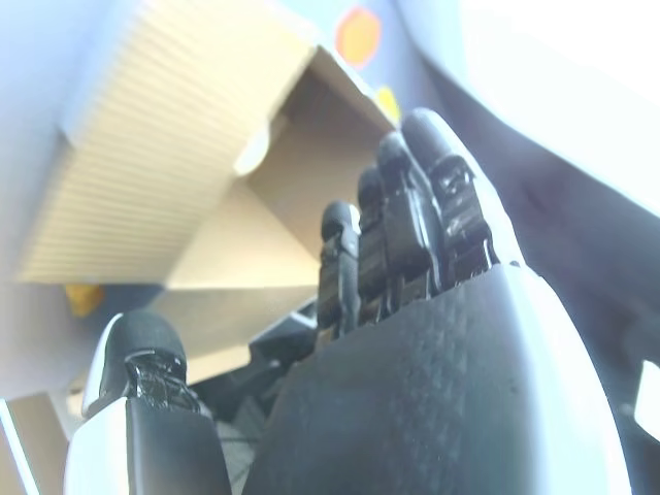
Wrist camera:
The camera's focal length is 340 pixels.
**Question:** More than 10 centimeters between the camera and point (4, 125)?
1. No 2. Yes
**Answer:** 2

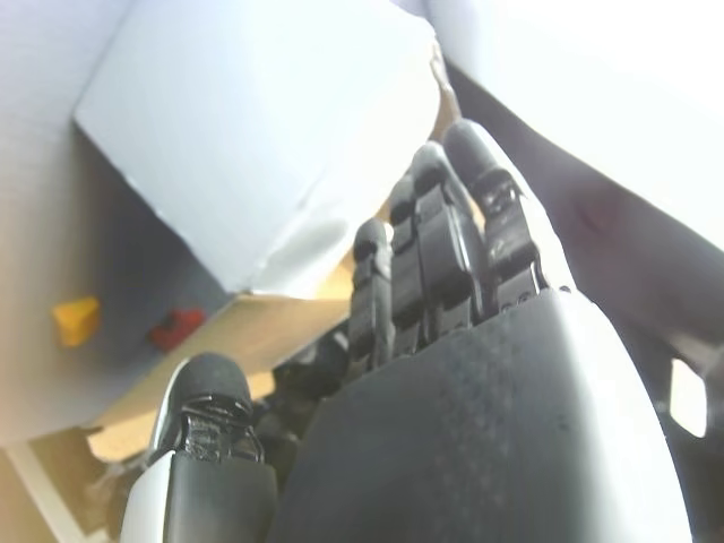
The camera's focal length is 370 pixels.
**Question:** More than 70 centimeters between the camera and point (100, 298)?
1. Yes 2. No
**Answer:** 2

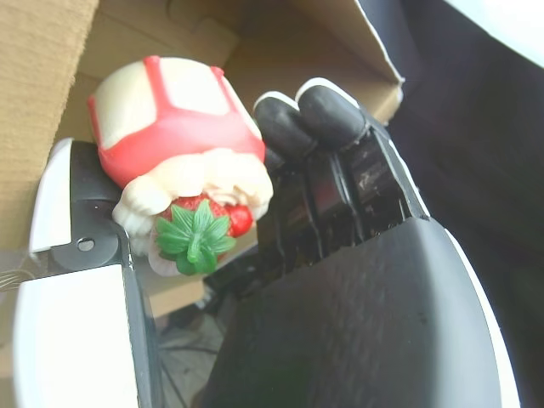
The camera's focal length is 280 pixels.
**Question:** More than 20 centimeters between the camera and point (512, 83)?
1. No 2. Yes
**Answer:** 2

